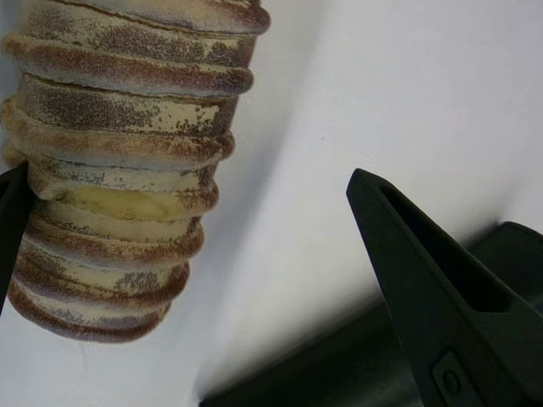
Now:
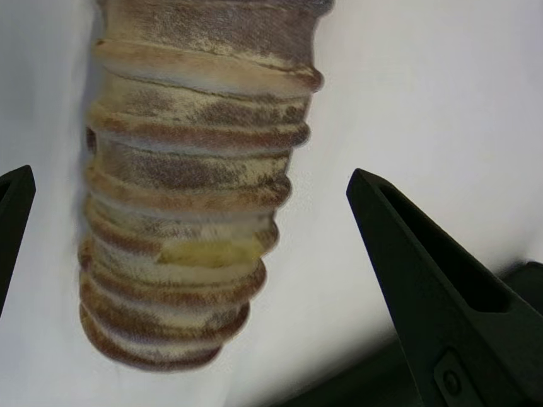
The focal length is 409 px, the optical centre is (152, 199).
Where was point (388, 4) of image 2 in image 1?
out of view
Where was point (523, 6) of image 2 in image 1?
out of view
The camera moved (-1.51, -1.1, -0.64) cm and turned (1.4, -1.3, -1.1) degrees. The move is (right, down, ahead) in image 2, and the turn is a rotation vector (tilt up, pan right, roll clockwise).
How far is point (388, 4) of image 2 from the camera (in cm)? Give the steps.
Match in image 1: out of view, so can't triangulate
Depth by eye ~ 19.1 cm
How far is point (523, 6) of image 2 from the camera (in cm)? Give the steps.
Match in image 1: out of view, so can't triangulate
Depth by eye ~ 20.4 cm
